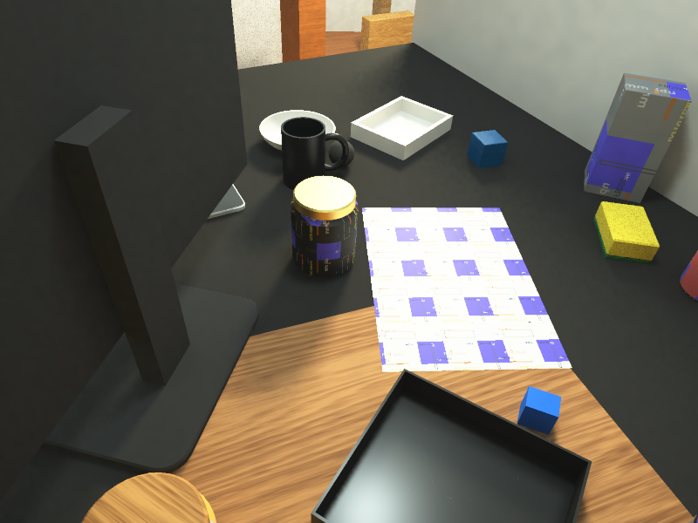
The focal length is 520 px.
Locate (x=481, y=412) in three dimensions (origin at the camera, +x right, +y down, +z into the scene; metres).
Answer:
(0.125, 0.144, 0.496)

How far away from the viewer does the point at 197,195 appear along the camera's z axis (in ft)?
1.887

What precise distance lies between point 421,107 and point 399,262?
420mm

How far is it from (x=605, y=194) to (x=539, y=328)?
33.8 centimetres

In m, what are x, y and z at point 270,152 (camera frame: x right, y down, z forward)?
(-0.134, -0.184, 0.888)

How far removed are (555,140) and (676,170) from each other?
0.215m

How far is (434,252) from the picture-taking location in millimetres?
712

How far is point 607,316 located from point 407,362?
26.3 cm

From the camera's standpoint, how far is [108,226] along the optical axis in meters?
0.390

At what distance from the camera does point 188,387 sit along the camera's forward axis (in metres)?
0.525

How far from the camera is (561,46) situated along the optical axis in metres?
0.933

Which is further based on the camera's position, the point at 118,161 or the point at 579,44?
the point at 579,44

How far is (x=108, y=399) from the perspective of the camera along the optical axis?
51.0cm

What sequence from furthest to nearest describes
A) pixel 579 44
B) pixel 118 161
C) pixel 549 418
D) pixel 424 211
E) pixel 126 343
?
pixel 579 44, pixel 424 211, pixel 126 343, pixel 549 418, pixel 118 161

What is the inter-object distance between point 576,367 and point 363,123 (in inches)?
22.09

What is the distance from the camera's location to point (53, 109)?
13.59 inches

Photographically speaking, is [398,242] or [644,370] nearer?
[644,370]

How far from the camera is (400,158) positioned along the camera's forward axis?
89.0 centimetres

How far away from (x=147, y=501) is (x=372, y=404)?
10.03 inches

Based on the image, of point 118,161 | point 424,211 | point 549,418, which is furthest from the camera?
point 424,211

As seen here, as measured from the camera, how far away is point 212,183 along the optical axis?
23.89 inches

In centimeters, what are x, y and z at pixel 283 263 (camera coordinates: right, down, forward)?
(-8.5, 0.3, 68.3)
